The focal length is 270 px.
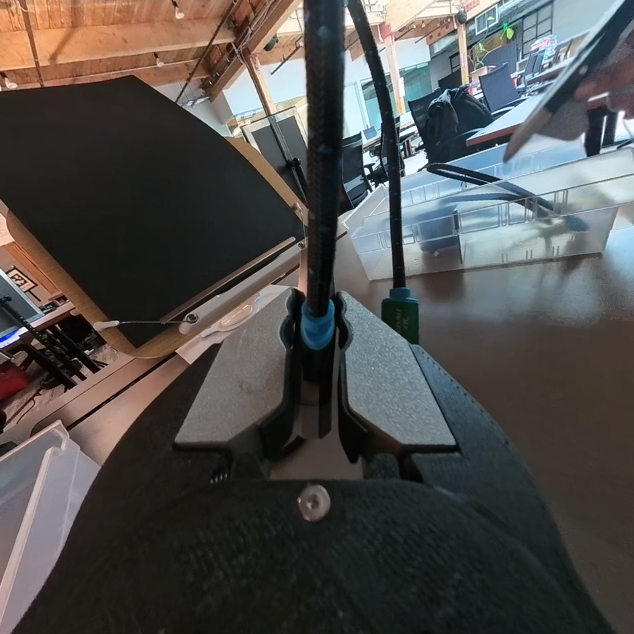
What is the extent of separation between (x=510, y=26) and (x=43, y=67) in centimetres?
767.5

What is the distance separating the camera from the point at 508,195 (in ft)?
0.90

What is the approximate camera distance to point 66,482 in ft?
0.55

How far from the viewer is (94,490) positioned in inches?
2.17

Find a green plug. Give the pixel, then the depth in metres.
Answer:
[401, 317], 0.145 metres

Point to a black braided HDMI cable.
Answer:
(320, 171)

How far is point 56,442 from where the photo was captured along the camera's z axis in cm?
19.6

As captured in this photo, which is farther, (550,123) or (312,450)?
(550,123)

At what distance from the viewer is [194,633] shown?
0.04 m

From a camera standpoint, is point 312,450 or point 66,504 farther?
point 312,450

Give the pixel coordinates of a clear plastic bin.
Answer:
(480, 240)

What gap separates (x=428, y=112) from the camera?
5.800 ft

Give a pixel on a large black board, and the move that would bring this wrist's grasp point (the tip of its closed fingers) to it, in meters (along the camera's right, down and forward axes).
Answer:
[120,205], offset (-0.244, -0.123, 0.179)

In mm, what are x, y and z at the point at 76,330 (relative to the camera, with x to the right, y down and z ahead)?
(-2207, 126, 2441)

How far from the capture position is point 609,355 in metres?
0.19

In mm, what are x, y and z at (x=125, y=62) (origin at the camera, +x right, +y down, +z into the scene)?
(-3267, -4338, 4541)

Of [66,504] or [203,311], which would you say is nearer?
[66,504]

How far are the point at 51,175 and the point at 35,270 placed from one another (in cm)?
475.4

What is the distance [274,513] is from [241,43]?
7.00 meters

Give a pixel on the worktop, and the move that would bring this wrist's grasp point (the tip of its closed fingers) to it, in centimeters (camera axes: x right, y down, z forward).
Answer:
[514, 394], offset (14.4, 7.2, 4.2)

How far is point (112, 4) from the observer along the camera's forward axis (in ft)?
11.24

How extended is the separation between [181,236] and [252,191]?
0.13m
